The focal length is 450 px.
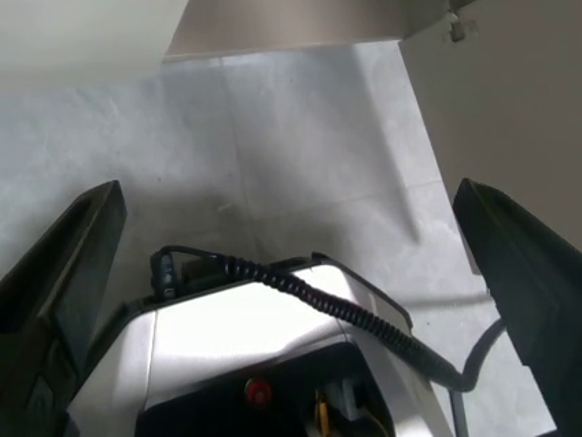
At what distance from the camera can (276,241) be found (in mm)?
745

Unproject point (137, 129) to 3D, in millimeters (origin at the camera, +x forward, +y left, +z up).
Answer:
(642, 225, 130)

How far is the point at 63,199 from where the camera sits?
611 mm

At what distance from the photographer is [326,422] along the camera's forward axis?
0.537 metres

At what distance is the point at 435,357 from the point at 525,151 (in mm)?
283

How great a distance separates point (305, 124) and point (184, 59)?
10.05 inches

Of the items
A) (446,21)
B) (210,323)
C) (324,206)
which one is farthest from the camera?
(324,206)

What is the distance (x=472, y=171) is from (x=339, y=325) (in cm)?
30.6

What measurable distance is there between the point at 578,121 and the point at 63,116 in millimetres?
630

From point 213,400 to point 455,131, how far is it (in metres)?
0.480

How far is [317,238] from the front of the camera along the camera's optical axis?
30.41 inches

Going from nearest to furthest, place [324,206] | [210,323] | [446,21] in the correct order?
[210,323] → [446,21] → [324,206]

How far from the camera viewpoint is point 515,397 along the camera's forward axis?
38.27 inches

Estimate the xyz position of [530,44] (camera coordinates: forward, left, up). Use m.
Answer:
(0.502, -0.261, 0.190)

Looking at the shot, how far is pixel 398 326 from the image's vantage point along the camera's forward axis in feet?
1.842

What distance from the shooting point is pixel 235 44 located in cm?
56.2

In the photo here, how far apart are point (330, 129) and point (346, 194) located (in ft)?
0.378

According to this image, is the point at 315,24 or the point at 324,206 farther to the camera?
the point at 324,206

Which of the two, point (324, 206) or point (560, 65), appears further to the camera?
point (324, 206)

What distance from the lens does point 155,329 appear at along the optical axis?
439mm

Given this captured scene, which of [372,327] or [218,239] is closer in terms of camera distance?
[372,327]

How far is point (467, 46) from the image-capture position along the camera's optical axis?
57.6cm

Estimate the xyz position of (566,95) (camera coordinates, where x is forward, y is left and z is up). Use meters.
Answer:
(0.491, -0.291, 0.131)
